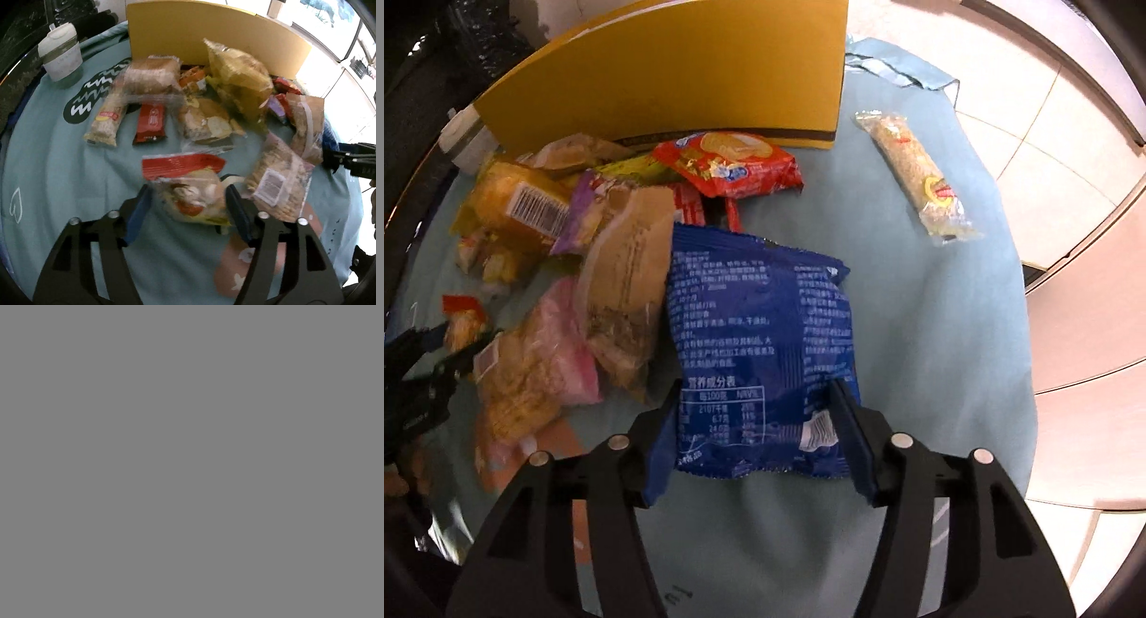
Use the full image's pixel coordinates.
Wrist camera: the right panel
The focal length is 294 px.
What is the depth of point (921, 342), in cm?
13.5
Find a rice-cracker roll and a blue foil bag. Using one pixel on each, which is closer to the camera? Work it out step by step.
Rice-cracker roll: at (918, 177), depth ≈ 15.6 cm
Blue foil bag: at (761, 352), depth ≈ 10.3 cm
Comparison: 10.3 < 15.6
Closer: blue foil bag
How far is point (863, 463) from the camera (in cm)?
7.0
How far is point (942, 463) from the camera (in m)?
0.065
